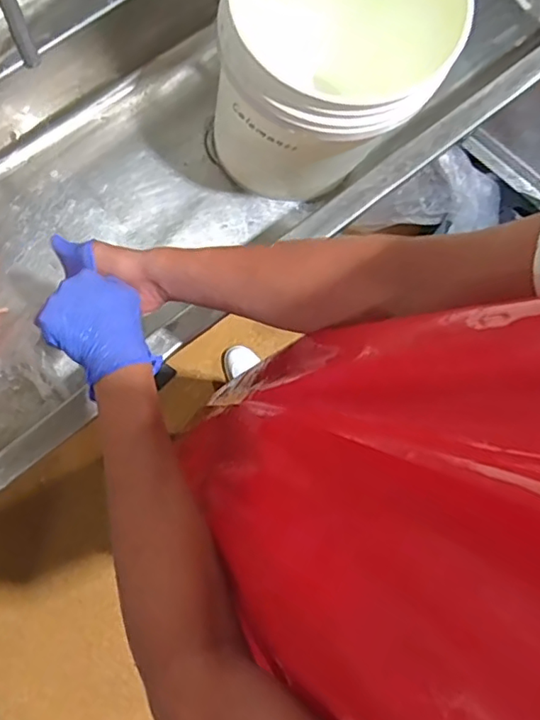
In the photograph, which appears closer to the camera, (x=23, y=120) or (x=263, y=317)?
(x=263, y=317)

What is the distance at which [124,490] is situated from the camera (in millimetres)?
418

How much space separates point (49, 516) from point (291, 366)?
1160 millimetres

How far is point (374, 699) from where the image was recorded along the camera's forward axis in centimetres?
26.7

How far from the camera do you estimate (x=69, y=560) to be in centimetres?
143.1

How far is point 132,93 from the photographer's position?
0.980 meters

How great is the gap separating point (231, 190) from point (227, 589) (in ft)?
2.454

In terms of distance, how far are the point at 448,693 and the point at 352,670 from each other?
0.171 ft

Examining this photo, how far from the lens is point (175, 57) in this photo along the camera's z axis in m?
0.986

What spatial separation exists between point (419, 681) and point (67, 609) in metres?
1.398

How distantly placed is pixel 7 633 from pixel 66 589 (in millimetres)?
186

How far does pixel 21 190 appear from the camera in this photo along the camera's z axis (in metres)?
0.873

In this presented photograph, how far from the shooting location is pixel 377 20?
0.891m

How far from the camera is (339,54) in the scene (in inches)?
37.82

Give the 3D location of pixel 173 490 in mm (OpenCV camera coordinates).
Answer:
(-79, 99, 432)

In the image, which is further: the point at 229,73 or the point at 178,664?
the point at 229,73

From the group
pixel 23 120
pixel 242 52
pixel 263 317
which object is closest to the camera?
pixel 263 317

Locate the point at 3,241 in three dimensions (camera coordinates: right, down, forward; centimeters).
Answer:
(-44.0, -19.6, 84.7)

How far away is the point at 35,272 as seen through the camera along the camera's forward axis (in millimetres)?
864

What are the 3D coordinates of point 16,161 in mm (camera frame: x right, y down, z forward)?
(-451, -354, 913)

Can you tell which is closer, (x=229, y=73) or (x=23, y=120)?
(x=229, y=73)

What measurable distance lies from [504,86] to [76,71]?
666 mm

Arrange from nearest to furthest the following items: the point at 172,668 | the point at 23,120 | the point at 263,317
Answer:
1. the point at 172,668
2. the point at 263,317
3. the point at 23,120
